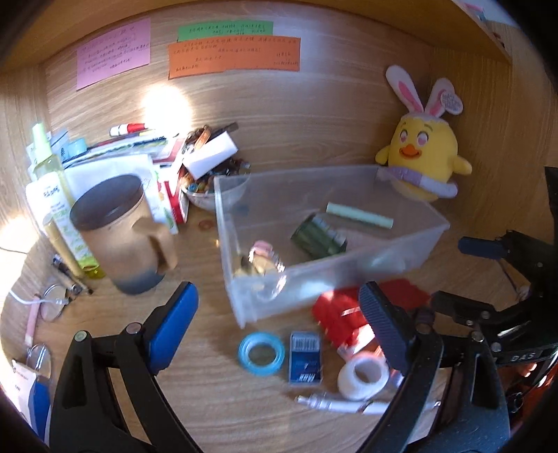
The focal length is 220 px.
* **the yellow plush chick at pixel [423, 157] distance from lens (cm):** 29.6
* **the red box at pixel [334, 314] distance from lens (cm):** 17.0
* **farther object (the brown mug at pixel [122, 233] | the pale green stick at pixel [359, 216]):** pale green stick
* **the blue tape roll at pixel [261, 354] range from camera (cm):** 16.7
